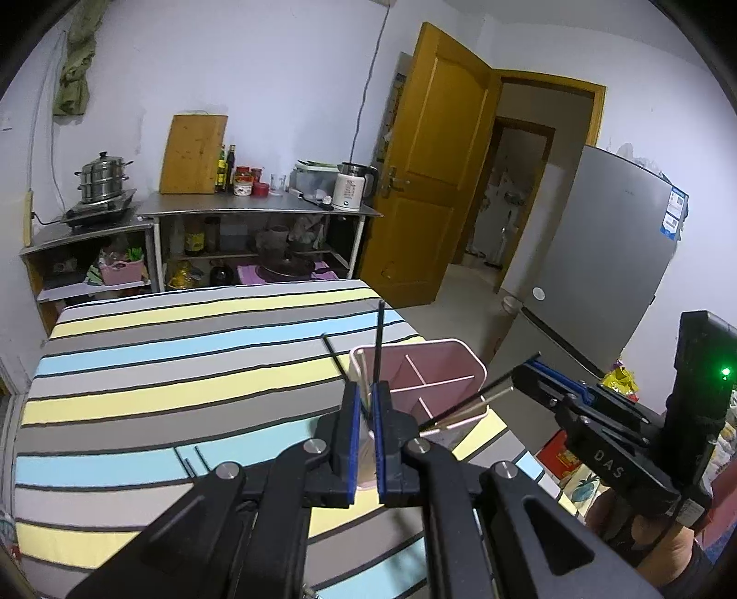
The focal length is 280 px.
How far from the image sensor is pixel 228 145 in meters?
1.18

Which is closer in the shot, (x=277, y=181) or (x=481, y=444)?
(x=481, y=444)

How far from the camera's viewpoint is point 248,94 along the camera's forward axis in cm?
105.6

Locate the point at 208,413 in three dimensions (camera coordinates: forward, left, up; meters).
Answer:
(0.314, 0.200, -0.127)

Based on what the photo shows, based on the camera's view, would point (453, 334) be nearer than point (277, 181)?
No

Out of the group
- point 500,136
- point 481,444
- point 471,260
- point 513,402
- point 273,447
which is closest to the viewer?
point 273,447

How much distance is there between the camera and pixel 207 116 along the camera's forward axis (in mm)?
996

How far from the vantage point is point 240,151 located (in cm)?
123.1

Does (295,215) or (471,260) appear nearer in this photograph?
(295,215)

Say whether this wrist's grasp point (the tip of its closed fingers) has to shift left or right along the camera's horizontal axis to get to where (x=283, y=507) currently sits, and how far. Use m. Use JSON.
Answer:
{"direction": "left", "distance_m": 0.018}

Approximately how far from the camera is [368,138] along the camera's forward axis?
155.8 centimetres

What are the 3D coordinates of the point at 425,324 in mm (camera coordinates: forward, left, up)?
(2002, -445, -67)

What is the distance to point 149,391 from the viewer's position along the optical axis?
30.4 cm

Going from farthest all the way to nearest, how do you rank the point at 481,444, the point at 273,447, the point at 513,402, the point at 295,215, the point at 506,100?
the point at 506,100 > the point at 295,215 > the point at 513,402 > the point at 481,444 > the point at 273,447

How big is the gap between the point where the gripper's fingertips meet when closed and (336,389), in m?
0.29

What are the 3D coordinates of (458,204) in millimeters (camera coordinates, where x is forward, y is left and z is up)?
(1812, -664, 775)

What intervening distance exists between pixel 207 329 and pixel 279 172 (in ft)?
4.21

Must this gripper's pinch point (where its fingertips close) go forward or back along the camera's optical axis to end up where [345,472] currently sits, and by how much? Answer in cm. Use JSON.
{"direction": "back", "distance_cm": 6.0}

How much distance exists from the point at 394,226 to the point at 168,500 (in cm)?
164.5

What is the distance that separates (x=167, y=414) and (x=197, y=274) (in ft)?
4.42

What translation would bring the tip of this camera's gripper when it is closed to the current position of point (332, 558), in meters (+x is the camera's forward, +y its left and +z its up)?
(0.073, 0.031, -0.207)

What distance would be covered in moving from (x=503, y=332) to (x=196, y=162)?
247.6 centimetres

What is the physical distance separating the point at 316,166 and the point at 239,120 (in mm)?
515

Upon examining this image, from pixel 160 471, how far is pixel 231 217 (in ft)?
4.52

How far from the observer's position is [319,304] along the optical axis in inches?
23.63

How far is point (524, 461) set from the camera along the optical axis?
0.34 meters

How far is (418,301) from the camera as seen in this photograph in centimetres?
218.2
